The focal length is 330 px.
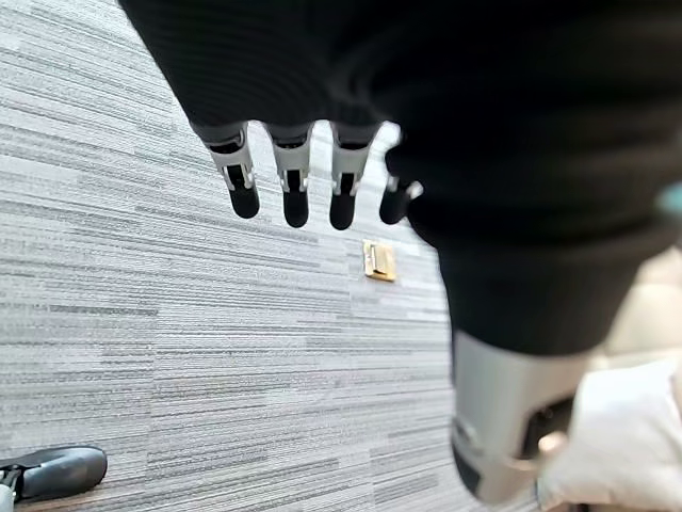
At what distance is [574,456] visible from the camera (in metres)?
1.073

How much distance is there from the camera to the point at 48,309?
50.8 cm

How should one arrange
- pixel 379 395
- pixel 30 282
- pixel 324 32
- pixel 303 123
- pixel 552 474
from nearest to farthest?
pixel 324 32 < pixel 303 123 < pixel 30 282 < pixel 379 395 < pixel 552 474

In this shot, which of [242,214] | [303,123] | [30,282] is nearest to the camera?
[303,123]

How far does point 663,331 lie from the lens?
1.072m

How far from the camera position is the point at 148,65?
68.1 centimetres

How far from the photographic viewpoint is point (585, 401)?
1.081 m

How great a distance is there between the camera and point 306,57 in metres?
0.063

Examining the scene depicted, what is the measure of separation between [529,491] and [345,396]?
74.7 centimetres

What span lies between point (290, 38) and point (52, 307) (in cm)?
63.9

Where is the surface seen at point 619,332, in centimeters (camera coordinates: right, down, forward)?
(95.0, 19.8, 117.1)

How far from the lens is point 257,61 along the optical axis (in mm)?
68

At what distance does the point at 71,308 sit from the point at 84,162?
0.255 metres

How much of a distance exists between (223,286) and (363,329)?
34.9 centimetres

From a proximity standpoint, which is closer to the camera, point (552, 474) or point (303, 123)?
point (303, 123)

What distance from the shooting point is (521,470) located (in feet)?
0.244

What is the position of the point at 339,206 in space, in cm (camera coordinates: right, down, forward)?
(-0.5, -3.8, 18.2)

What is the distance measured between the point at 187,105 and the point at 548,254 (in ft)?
0.312

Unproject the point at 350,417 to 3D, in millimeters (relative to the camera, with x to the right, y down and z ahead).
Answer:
(4, 317, 745)

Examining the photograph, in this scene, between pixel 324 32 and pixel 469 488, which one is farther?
pixel 469 488

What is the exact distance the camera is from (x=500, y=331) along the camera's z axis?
0.060m

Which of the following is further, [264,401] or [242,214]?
[264,401]

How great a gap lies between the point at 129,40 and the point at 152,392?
27.16 inches
